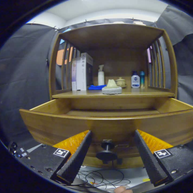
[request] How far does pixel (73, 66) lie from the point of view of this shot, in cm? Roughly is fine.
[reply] 52
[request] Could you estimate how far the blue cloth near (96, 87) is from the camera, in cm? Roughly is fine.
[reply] 52
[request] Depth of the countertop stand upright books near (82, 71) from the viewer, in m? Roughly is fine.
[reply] 0.51
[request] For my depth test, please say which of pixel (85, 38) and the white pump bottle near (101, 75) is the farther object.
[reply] white pump bottle near (101, 75)
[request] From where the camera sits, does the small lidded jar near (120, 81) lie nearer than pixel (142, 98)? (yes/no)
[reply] No
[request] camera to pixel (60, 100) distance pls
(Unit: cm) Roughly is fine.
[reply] 40
